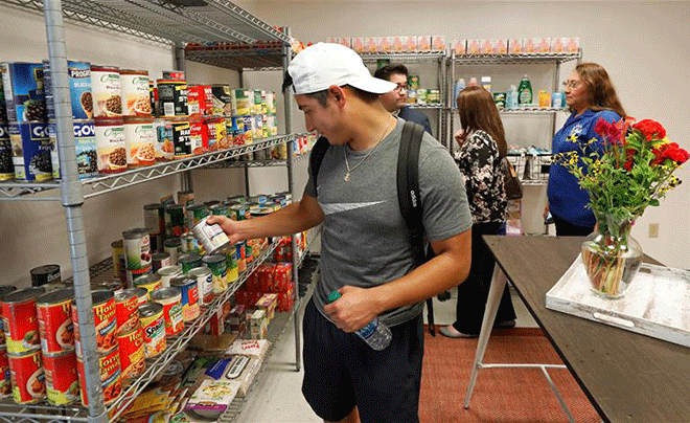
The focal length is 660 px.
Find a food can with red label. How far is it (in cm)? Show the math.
Position in the image: (55, 321)
Opposite edges: (55, 291), (55, 353)
Size in pixels = 353 - 291 = 62 px
True size: about 12.0 cm
Distance = focal length * true size / size in pixels = 660 * 12.0 / 62 = 127.7 cm
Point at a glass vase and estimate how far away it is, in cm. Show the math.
Position in the image: (612, 255)
Opposite edges: (610, 297), (613, 216)
Size in pixels = sqrt((613 - 610)^2 + (297 - 216)^2) = 81 px
True size: about 20.0 cm
Distance = focal length * true size / size in pixels = 660 * 20.0 / 81 = 163.0 cm
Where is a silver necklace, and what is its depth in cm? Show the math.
Position in the image: (365, 157)
Opposite edges: (343, 179), (392, 120)
Size in pixels = sqrt((392 - 343)^2 + (179 - 120)^2) = 77 px
True size: about 18.4 cm
Distance = focal length * true size / size in pixels = 660 * 18.4 / 77 = 157.7 cm
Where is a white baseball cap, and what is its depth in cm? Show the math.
Position in the image: (332, 70)
Opposite edges: (290, 64), (396, 86)
Size in pixels = sqrt((396 - 290)^2 + (86 - 64)^2) = 108 px
True size: about 24.7 cm
Distance = focal length * true size / size in pixels = 660 * 24.7 / 108 = 150.9 cm
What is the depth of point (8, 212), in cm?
166.2
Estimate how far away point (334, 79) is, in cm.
147.4
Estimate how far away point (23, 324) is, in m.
1.28
